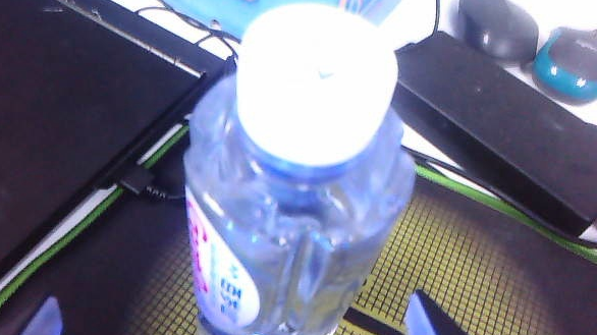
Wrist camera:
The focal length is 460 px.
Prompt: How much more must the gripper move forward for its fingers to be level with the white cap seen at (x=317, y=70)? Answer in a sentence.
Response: Along the gripper's pointing direction, the white cap seen at (x=317, y=70) lies ahead of the fingertips by 1.8cm.

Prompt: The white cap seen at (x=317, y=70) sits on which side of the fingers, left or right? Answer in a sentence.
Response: Compared with the jaws, the white cap seen at (x=317, y=70) is off to the right.

